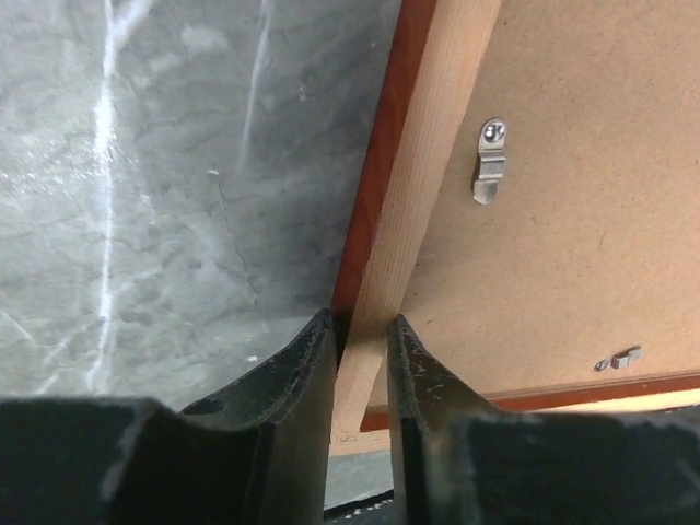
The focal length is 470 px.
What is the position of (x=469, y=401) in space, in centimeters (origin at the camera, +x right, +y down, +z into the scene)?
(2.0, 2.4, 7.9)

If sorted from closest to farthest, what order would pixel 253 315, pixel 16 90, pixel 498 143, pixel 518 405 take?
pixel 16 90
pixel 498 143
pixel 253 315
pixel 518 405

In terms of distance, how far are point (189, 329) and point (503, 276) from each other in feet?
0.336

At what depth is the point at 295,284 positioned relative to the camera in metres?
0.147

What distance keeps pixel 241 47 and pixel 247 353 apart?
0.095m

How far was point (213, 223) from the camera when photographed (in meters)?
0.128

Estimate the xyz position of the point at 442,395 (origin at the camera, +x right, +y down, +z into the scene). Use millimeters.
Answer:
(16, 23, 82)

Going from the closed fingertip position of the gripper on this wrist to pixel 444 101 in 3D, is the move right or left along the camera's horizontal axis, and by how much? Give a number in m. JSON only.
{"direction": "right", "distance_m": 0.018}

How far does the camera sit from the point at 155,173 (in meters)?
0.117

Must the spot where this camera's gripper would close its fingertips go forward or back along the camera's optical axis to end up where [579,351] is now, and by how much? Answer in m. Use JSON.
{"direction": "forward", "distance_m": 0.045}

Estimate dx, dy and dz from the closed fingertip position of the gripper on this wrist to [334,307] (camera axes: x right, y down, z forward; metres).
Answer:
(-0.010, -0.004, 0.004)

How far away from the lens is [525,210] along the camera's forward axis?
0.142 m

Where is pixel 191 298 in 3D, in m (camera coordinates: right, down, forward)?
(-0.046, 0.010, 0.140)

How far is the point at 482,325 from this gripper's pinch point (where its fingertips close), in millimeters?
49

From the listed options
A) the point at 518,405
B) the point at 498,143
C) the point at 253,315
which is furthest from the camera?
the point at 518,405

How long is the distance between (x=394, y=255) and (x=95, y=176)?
0.249 ft

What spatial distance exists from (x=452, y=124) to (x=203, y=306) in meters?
0.088

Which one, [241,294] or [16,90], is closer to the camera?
[16,90]

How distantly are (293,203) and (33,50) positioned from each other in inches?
2.50

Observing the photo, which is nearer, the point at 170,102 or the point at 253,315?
the point at 170,102

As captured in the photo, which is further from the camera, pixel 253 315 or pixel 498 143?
pixel 253 315

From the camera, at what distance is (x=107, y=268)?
5.05 inches

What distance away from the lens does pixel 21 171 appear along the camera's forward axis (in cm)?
10.9

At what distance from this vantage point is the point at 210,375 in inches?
6.31

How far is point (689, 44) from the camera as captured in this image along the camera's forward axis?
4.81 inches

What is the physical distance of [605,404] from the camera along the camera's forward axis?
0.697 ft

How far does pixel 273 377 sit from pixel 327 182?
0.059 m
